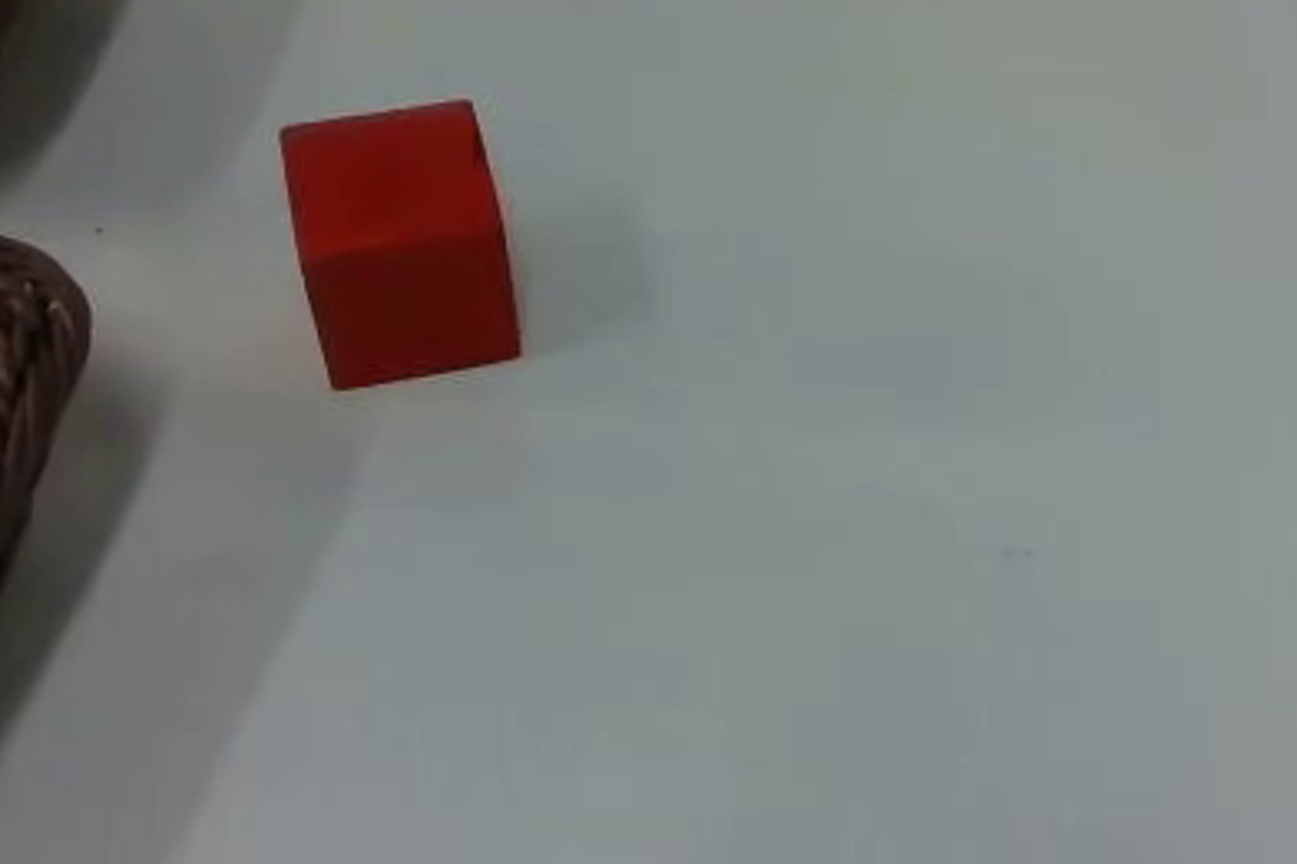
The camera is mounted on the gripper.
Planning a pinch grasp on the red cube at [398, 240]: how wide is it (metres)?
0.049
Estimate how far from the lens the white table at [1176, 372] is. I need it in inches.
20.7
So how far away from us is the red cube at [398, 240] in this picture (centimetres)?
48.7
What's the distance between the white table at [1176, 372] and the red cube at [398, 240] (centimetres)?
20.0
